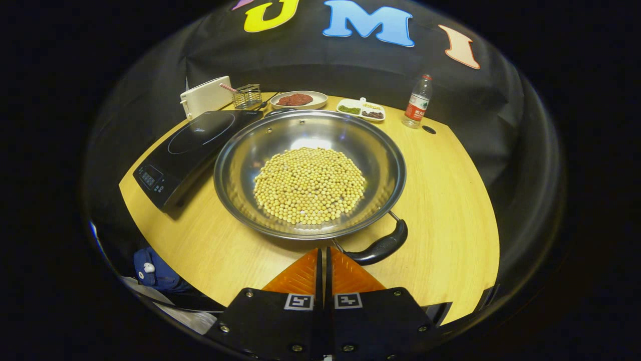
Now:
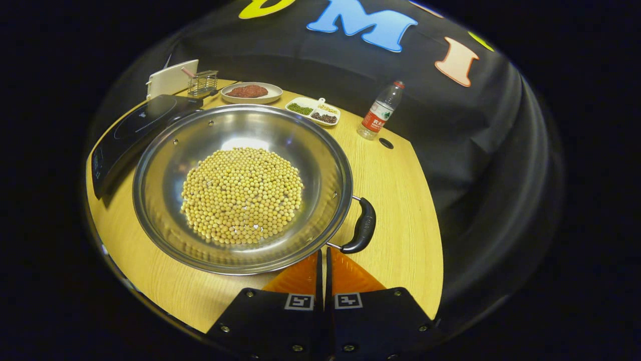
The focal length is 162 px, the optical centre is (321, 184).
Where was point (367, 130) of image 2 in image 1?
[411, 120]
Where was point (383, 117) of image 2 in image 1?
[422, 107]
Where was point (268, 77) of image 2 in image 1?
[304, 85]
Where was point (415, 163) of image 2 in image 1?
[457, 144]
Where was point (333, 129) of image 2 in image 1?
[383, 123]
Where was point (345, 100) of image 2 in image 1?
[382, 97]
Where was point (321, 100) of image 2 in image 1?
[362, 99]
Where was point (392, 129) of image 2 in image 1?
[431, 117]
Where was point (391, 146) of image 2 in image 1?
[434, 132]
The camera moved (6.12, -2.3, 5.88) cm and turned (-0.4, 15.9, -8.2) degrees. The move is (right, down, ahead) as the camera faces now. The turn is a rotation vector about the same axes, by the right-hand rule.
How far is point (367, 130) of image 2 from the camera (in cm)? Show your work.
Match in image 1: (411, 120)
Lens distortion: too large to triangulate
Estimated depth ~ 42.8 cm
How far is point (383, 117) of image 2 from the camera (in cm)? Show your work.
Match in image 1: (422, 107)
Lens distortion: too large to triangulate
Estimated depth ~ 38.5 cm
